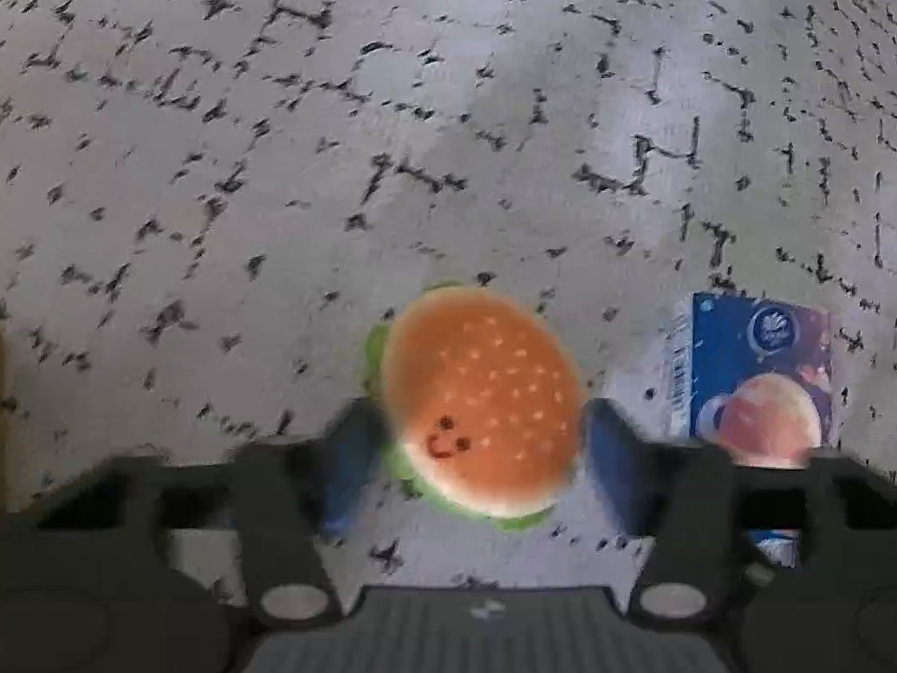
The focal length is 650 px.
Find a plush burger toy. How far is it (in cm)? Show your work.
Location: (477, 405)
Edges: (469, 510), (493, 293)
Span in pixels = √((493 - 469)² + (510 - 293)²) = 218 px
True span ≈ 4.9 cm
Depth = focal length · true span / span in pixels = 650 · 4.9 / 218 = 14.6 cm
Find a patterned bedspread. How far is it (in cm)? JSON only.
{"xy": [405, 27], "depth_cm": 21.5}
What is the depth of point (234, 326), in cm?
16.6
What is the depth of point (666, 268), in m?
0.199
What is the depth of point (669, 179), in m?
0.213
